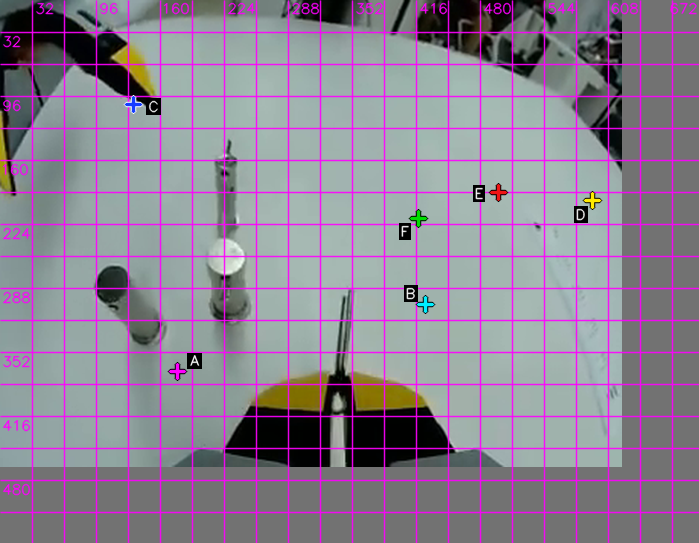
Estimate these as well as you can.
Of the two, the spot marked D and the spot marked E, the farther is the spot marked D.
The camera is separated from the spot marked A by 6.6 inches.
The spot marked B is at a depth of 8.9 inches.
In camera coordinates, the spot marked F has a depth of 10.8 inches.
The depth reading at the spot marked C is 11.4 inches.
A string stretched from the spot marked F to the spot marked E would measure 5.3 inches.
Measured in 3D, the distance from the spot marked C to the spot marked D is 26.9 inches.
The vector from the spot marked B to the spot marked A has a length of 7.0 inches.
